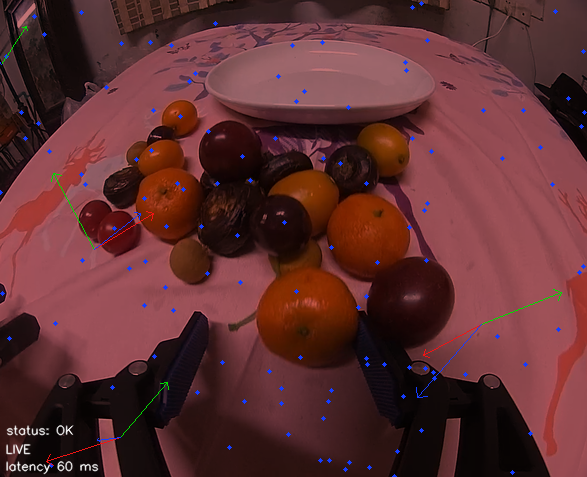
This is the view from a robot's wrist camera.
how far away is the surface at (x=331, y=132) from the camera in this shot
~214 millimeters

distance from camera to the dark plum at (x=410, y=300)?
~94 millimeters

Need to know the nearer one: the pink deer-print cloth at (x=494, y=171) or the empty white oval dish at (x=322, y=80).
The pink deer-print cloth

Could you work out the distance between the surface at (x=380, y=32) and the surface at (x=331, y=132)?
~490 millimeters

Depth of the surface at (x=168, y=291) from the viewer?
~139 millimeters

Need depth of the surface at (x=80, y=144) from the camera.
~272 millimeters

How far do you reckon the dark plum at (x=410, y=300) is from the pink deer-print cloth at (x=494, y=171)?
~169 millimeters

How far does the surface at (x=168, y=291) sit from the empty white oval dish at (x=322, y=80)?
~286 millimeters

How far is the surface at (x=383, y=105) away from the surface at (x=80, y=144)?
~389 millimeters

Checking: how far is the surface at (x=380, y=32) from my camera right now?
~452 millimeters

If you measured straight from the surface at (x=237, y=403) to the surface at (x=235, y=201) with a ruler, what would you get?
~101 millimeters

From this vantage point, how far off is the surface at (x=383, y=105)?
~177 millimeters

